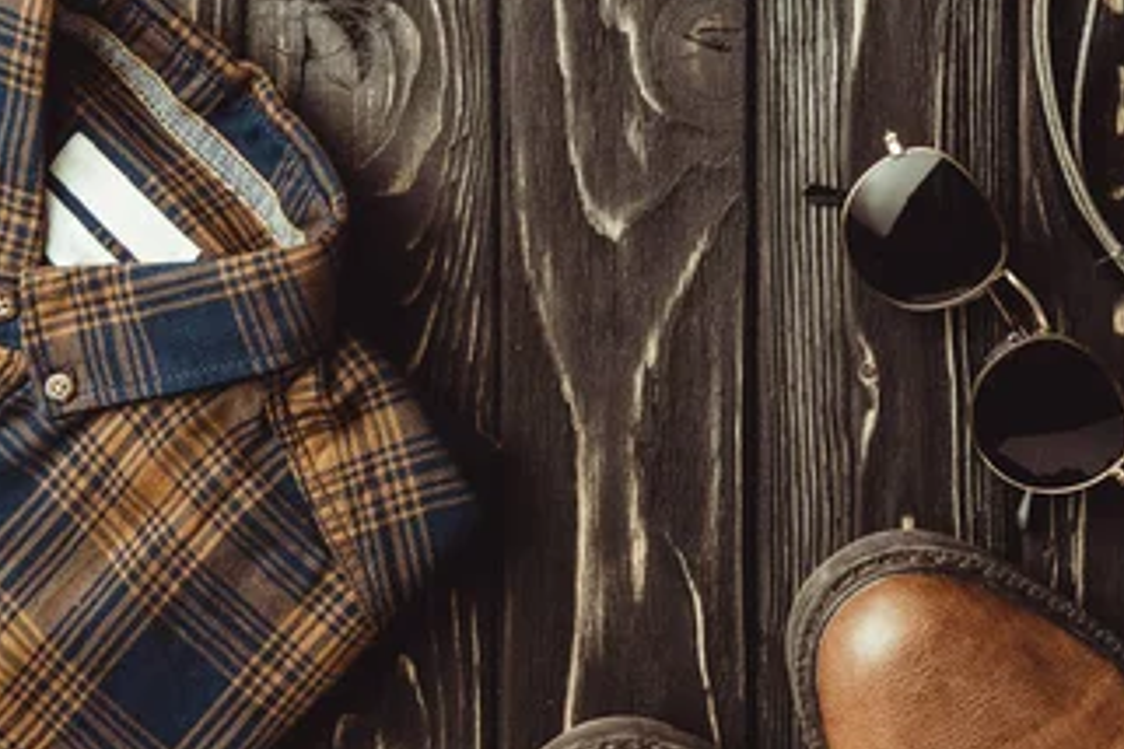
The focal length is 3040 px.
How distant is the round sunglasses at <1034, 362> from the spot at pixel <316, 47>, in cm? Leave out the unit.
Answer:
25.6
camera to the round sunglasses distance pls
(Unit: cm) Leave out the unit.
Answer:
97.0
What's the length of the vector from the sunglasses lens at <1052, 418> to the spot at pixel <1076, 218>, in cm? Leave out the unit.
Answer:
6.8
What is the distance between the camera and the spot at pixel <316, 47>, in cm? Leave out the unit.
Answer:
100.9
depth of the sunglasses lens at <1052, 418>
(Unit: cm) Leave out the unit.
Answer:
97.3
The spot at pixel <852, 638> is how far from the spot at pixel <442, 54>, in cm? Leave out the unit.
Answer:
23.3
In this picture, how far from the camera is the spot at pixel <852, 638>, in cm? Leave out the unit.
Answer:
98.4
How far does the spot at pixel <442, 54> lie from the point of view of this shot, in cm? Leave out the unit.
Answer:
100.8
